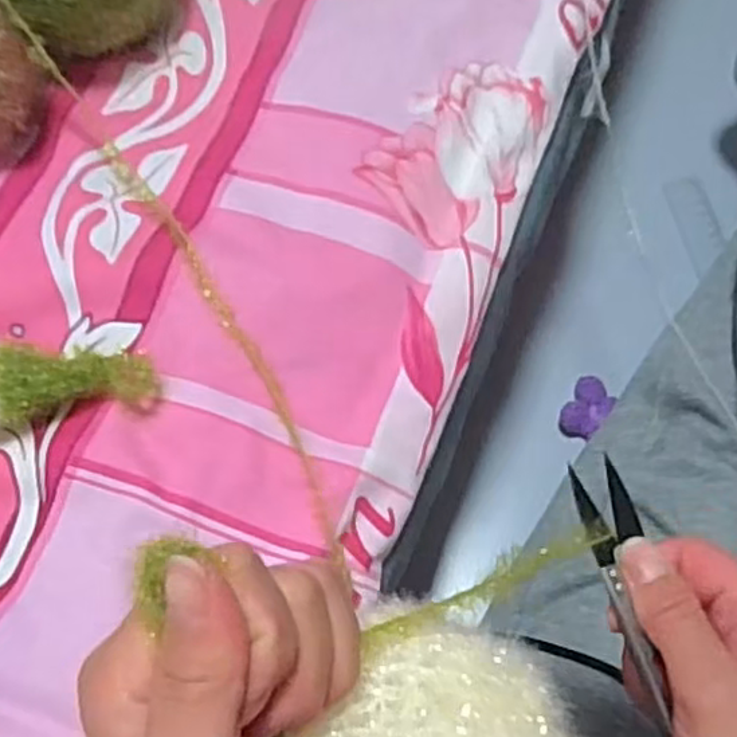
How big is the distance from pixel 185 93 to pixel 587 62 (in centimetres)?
21.1

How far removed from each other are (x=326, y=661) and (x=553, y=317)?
0.490m

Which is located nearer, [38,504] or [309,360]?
[38,504]

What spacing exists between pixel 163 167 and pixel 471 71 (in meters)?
0.165

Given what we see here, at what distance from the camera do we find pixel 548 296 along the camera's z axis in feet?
2.185

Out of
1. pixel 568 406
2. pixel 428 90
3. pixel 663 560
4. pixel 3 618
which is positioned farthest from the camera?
pixel 568 406

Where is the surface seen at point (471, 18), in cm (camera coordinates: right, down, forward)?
(5.4, -18.1, 46.9)

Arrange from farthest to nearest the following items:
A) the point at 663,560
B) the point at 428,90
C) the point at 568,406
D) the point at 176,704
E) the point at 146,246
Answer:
1. the point at 568,406
2. the point at 428,90
3. the point at 146,246
4. the point at 663,560
5. the point at 176,704

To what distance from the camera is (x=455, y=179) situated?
44.4 cm

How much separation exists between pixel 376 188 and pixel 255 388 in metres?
0.120

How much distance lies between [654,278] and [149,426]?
432mm

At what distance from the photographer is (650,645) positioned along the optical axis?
27.3 cm

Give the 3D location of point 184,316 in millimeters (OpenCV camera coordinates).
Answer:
(-81, -22, 385)

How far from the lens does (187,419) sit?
1.207ft

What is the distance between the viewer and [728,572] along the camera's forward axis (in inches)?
10.99

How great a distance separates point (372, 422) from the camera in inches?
15.07

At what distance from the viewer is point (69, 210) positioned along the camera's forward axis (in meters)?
0.414

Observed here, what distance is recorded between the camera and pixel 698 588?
280mm

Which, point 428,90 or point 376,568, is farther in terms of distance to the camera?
point 428,90

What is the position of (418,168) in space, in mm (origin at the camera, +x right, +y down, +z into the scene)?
(25, -97, 438)

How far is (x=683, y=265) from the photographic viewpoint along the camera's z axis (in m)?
0.663

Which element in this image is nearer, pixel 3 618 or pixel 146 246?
pixel 3 618

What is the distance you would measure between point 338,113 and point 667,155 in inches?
14.99
